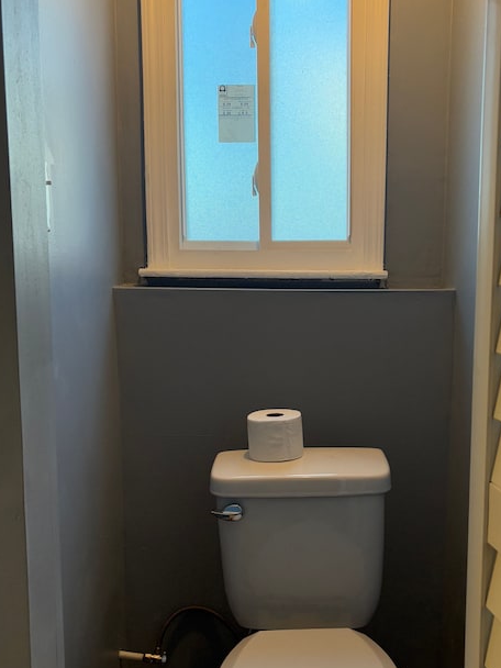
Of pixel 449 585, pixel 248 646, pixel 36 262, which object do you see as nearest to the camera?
pixel 36 262

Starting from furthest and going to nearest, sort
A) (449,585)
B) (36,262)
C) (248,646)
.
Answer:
1. (449,585)
2. (248,646)
3. (36,262)

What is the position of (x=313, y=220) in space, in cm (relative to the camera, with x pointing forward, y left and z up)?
(185, -17, 31)

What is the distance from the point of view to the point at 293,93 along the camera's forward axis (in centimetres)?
182

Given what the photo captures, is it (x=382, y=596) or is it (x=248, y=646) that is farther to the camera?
(x=382, y=596)

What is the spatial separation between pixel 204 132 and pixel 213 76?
146 millimetres

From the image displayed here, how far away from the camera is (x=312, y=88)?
71.4 inches

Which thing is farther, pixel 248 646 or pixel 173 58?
pixel 173 58

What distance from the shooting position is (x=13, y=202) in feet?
2.54

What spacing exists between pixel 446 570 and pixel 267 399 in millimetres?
664

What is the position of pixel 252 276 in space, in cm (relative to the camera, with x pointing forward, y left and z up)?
(179, -1, 15)

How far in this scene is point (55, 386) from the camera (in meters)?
1.27

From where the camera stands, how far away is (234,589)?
1517mm

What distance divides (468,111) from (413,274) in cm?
44

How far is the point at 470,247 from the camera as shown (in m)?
1.54

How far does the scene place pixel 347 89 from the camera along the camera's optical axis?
1786 mm

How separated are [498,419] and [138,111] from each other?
4.49ft

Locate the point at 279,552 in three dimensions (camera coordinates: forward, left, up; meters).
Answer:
(1.49, -0.07, -0.49)

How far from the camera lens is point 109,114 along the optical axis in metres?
1.72

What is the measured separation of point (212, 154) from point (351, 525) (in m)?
1.04

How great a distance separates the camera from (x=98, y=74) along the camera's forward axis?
1.61 m

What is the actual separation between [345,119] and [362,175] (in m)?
0.16

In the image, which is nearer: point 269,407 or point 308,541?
point 308,541
